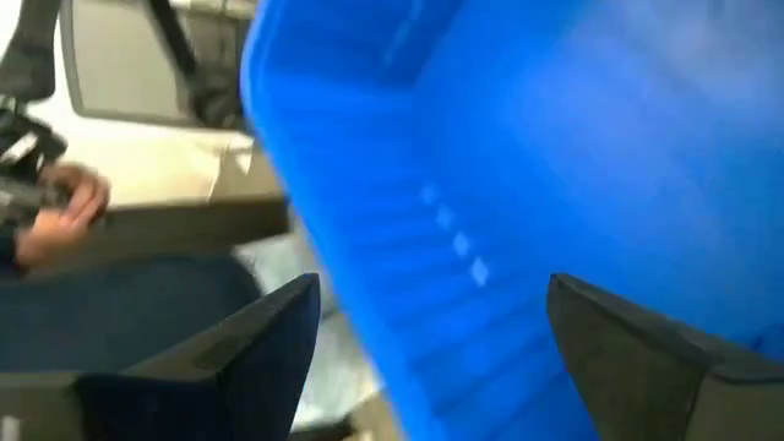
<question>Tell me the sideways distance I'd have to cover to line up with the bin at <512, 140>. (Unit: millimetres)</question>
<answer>102 millimetres right, more or less.</answer>
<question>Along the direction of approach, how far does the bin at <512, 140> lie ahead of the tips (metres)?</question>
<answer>Roughly 0.304 metres.</answer>
